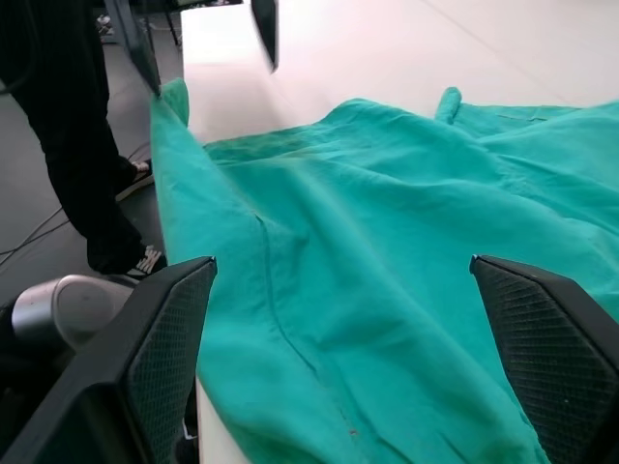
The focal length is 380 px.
Is the separation between pixel column 255, row 426 and the camera under 20 cm? (Y/N) Y.
What's the straight distance from pixel column 255, row 426 over to pixel column 422, row 316 in centimetres? 8.2 cm.
Given 9.6 cm, is pixel column 247, row 217 nearer the camera than that? (Y/N) N.
distance from pixel column 383, row 202 to pixel column 581, row 315 in centimetres? 17.6 cm.
what is distance of pixel column 130, row 358 to the camera
Use centimetres. 5.9 cm.
How far away does pixel column 422, row 316 sit from the point where this was shot in centimetres? 16.7 cm.
distance camera pixel column 530, row 211
Use centimetres. 21.3 cm.
